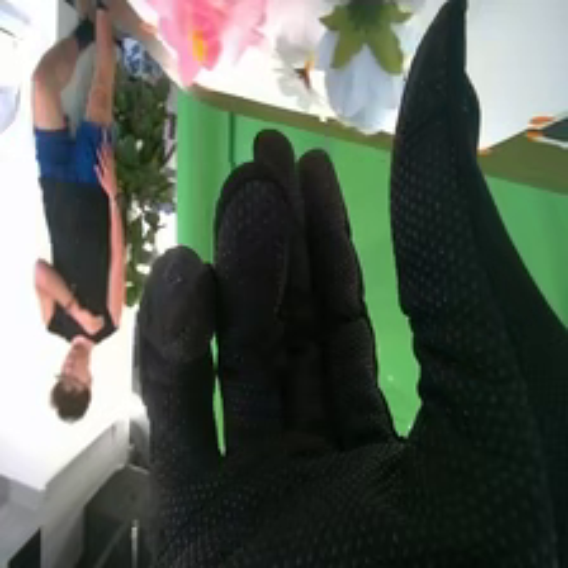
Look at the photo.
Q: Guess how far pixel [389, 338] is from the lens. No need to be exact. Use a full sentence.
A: From the viewpoint of this photo, pixel [389, 338] is 1.2 metres away.
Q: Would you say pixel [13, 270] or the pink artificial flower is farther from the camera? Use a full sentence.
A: Checking pixel [13, 270] against the pink artificial flower, the farther from the camera turns out to be pixel [13, 270].
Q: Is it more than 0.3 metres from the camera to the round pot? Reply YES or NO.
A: I can't spot any round pot.
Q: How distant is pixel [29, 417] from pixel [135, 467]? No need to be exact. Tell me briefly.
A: Between pixel [135, 467] and pixel [29, 417], the distance is 1.1 metres.
